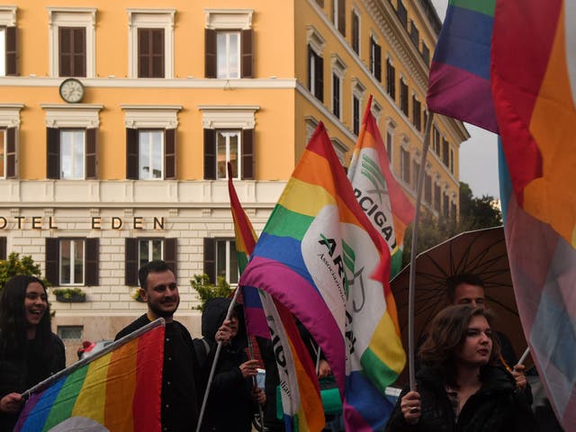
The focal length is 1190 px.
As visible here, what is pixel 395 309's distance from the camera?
20.2ft

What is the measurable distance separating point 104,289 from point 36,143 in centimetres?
427

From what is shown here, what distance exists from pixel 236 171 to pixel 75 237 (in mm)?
4605

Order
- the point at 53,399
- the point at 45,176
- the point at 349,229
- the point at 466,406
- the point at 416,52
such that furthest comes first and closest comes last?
the point at 416,52 > the point at 45,176 > the point at 349,229 > the point at 53,399 > the point at 466,406

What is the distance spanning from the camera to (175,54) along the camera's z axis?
32156 mm

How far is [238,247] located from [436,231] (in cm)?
2766

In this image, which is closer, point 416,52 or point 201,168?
point 201,168

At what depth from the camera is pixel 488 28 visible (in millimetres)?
4484

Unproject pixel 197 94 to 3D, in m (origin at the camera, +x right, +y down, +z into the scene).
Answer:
(-2.44, -3.29, 32.09)

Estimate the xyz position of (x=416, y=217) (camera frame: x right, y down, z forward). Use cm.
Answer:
(47, 0, 439)

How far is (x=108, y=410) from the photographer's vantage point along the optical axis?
5172mm

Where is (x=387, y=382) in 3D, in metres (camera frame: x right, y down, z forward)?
(0.51, 0.85, 6.10)

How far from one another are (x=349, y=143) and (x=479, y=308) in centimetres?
3386

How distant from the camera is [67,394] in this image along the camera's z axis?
5199 mm

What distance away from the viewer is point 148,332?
521 centimetres

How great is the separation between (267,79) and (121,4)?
445cm

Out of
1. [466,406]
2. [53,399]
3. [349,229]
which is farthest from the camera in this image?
[349,229]

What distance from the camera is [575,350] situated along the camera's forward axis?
4023 mm

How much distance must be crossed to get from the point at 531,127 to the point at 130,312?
27.9 meters

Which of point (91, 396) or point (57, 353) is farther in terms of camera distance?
point (57, 353)

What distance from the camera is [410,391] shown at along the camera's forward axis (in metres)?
4.53

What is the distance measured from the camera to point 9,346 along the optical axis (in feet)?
19.3

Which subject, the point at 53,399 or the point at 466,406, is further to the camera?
the point at 53,399
